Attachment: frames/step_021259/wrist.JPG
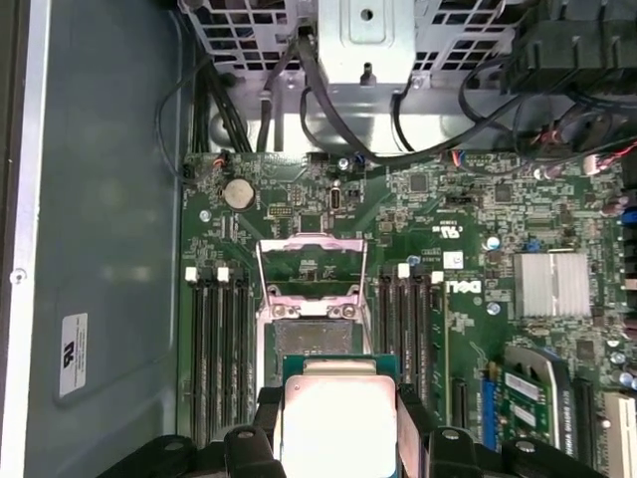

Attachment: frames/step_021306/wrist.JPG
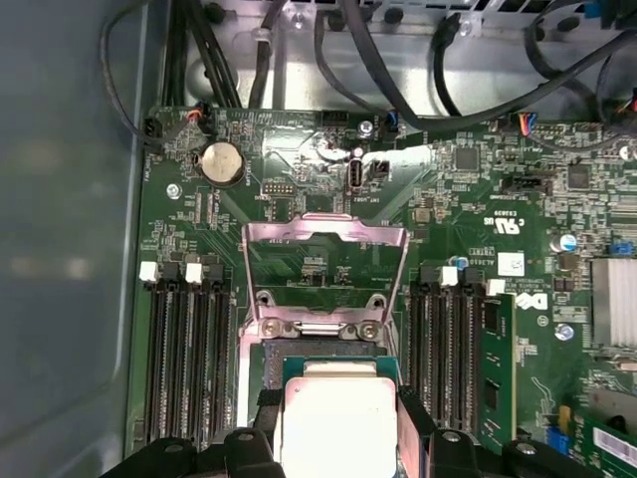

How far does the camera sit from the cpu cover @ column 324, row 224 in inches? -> Relative to the camera, the cpu cover @ column 324, row 224 sits at a depth of 5.5 in.
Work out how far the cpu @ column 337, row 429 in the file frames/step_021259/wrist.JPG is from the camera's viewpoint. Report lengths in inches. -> The picture puts the cpu @ column 337, row 429 in the file frames/step_021259/wrist.JPG at a depth of 5.7 in.
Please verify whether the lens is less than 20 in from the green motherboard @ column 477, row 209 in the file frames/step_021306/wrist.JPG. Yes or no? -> yes
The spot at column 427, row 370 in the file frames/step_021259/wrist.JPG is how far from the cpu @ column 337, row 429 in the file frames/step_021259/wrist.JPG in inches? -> Measured point to point, the cpu @ column 337, row 429 in the file frames/step_021259/wrist.JPG and the spot at column 427, row 370 in the file frames/step_021259/wrist.JPG are 5.1 in apart.
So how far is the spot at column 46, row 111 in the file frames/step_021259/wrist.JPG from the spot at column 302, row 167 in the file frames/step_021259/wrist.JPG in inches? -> Straight-line distance, the spot at column 46, row 111 in the file frames/step_021259/wrist.JPG to the spot at column 302, row 167 in the file frames/step_021259/wrist.JPG: 6.5 in.
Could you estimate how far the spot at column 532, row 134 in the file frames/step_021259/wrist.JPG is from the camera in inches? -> The spot at column 532, row 134 in the file frames/step_021259/wrist.JPG appears at a camera distance of 10.8 in.
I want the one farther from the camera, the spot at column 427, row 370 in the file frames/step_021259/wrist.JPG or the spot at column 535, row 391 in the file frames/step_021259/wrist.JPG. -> Comparing the spot at column 535, row 391 in the file frames/step_021259/wrist.JPG and the spot at column 427, row 370 in the file frames/step_021259/wrist.JPG, the more distant object is the spot at column 427, row 370 in the file frames/step_021259/wrist.JPG.
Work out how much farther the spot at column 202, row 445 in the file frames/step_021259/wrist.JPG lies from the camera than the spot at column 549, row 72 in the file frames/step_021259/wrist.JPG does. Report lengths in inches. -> The distance from the camera to the spot at column 202, row 445 in the file frames/step_021259/wrist.JPG exceeds that to the spot at column 549, row 72 in the file frames/step_021259/wrist.JPG by 2.0 in.
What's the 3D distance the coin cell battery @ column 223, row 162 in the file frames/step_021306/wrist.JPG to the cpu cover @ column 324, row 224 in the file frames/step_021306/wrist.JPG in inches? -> The Euclidean distance from the coin cell battery @ column 223, row 162 in the file frames/step_021306/wrist.JPG to the cpu cover @ column 324, row 224 in the file frames/step_021306/wrist.JPG measures 3.1 in.
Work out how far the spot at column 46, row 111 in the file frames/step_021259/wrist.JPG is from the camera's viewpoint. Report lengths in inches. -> The camera depth at the spot at column 46, row 111 in the file frames/step_021259/wrist.JPG is 5.1 in.
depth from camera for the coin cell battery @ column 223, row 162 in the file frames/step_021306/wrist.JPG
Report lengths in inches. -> The camera is separated from the coin cell battery @ column 223, row 162 in the file frames/step_021306/wrist.JPG by 7.5 in.
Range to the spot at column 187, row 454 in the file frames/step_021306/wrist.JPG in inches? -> The spot at column 187, row 454 in the file frames/step_021306/wrist.JPG sits 3.9 in from the camera.
